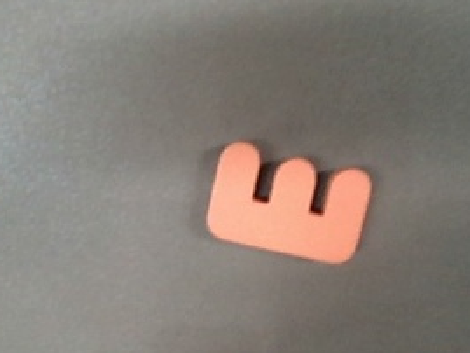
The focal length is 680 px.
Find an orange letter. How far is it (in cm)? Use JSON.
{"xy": [283, 226], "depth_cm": 14.0}
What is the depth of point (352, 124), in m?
0.143
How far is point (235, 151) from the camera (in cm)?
13.8
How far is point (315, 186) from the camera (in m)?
0.145
